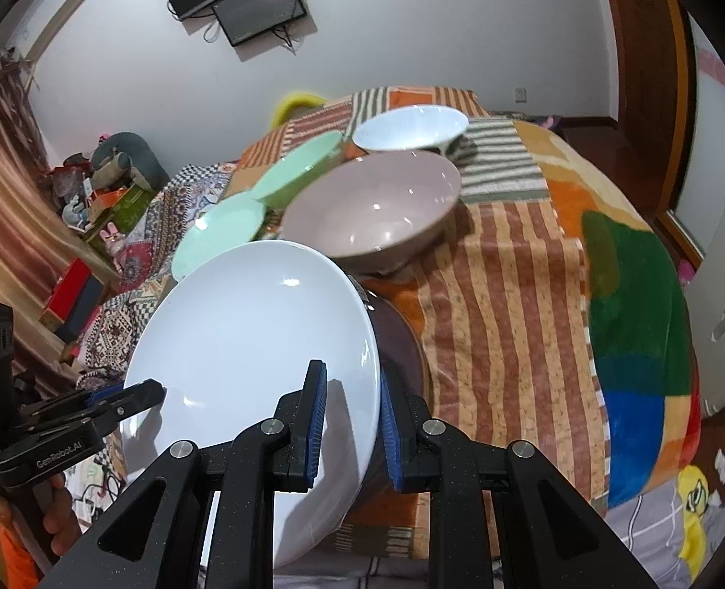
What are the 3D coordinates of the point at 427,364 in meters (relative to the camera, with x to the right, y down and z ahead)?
(0.041, 0.044, 0.180)

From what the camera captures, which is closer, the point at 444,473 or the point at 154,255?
the point at 444,473

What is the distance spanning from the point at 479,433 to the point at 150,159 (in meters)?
1.865

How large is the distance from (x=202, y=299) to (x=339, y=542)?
0.608ft

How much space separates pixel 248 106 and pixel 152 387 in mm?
1570

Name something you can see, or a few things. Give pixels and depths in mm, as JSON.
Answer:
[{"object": "dark plate", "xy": [401, 351], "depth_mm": 185}, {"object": "pink-grey bowl", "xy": [375, 216], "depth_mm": 275}, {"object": "cluttered bed", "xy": [188, 201], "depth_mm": 846}]

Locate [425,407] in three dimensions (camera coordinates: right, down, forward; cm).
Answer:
(2.0, 3.5, 8.7)

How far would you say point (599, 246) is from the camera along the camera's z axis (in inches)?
7.21

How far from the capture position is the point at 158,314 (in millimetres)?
176

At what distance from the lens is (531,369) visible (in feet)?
0.565

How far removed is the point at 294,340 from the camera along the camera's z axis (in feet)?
0.495

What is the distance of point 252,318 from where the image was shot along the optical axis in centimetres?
16.8

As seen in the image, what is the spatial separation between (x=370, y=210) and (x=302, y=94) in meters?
1.376

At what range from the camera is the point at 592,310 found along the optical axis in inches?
6.67

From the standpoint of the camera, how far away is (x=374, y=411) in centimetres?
10.0

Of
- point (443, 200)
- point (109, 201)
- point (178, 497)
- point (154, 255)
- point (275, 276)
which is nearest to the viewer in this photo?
point (178, 497)

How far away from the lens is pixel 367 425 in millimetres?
99
